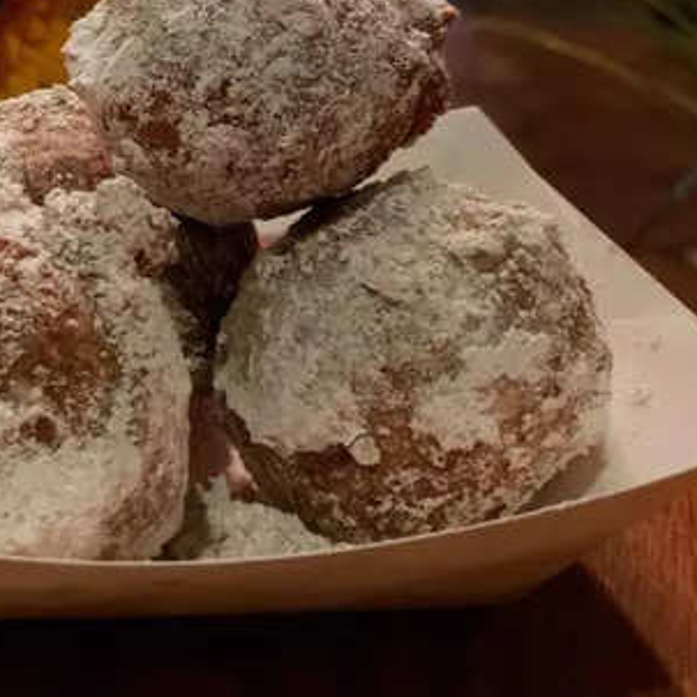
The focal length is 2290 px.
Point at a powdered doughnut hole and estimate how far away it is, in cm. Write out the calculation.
Location: (414, 361)
Endpoints: (229, 416), (594, 315)
Span in pixels = √((594 − 229)² + (416 − 315)²) = 379 px
Actual span ≈ 4.7 cm
Distance from the camera = focal length × actual span / span in pixels = 2290 × 4.7 / 379 = 28.4 cm
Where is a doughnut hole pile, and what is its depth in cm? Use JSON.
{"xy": [116, 282], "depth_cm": 28.6}
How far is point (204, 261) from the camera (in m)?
0.316
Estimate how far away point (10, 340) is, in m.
0.276
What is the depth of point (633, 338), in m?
0.322
